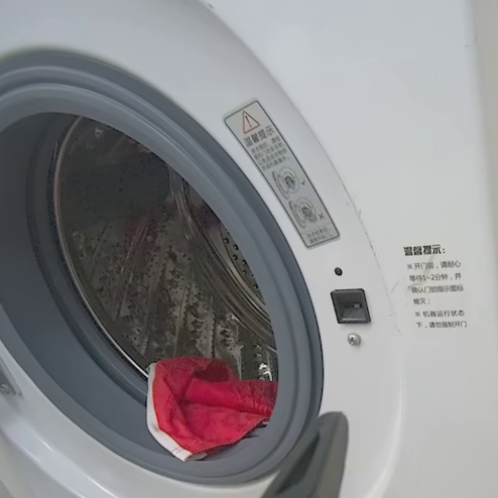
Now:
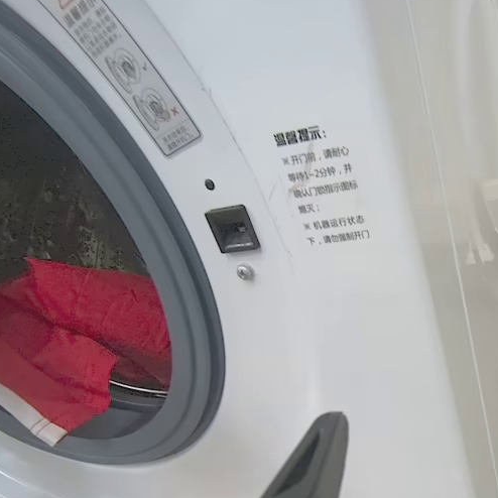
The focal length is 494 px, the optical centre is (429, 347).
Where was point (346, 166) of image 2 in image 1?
[456, 274]
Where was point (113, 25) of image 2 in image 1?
[284, 150]
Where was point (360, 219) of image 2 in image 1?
[461, 312]
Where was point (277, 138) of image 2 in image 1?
[406, 250]
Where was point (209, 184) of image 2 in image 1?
[337, 271]
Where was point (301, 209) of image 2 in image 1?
[415, 301]
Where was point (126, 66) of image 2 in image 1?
[288, 179]
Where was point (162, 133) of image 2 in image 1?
[307, 230]
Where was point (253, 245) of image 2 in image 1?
[365, 320]
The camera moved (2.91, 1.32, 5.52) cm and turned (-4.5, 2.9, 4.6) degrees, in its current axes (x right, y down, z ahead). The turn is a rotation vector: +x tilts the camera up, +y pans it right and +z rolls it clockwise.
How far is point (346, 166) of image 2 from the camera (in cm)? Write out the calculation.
Match in image 1: (456, 274)
Lens distortion: small
With the camera's turn undone = (456, 274) rotated by (4.5, -2.9, -4.6) degrees = (424, 233)
Parallax in x = 424 - 346 = 78 px
Pixels from centre = 424 - 429 = -5 px
Depth = (focal length · move right - pixels from centre · move ahead) / parallax = (494 · 2.91 - (-5) · 5.52) / 78 = (1437.54 - (-27.6)) / 78 = 1465.14 / 78 = 18.8 cm
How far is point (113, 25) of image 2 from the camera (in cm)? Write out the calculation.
Match in image 1: (284, 150)
Lens distortion: too large to triangulate
Estimated depth ≈ 19.2 cm
